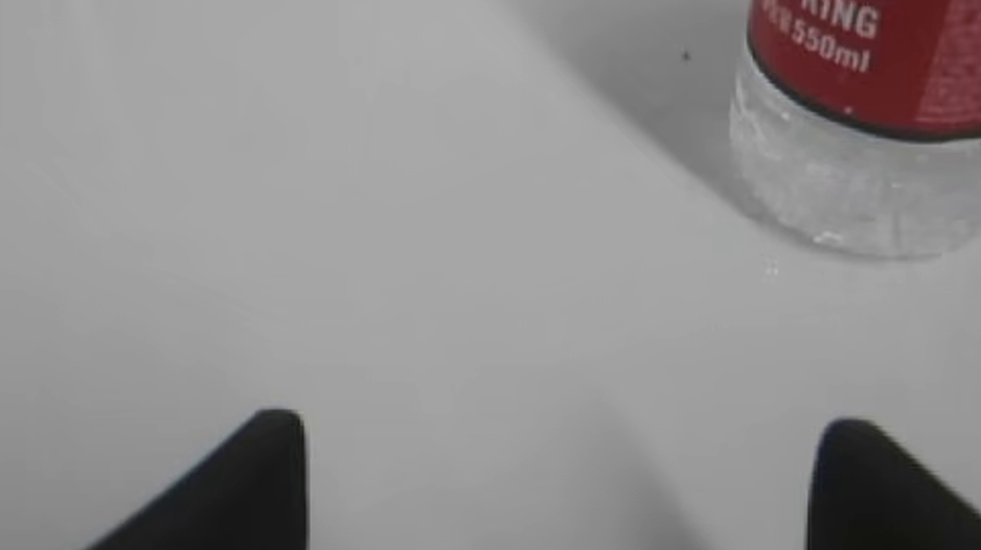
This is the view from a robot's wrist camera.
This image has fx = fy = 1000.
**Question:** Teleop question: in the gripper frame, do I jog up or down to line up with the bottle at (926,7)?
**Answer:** Move the gripper up.

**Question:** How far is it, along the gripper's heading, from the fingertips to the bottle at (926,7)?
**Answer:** About 0.04 m.

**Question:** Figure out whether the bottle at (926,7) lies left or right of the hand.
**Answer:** The bottle at (926,7)? right.

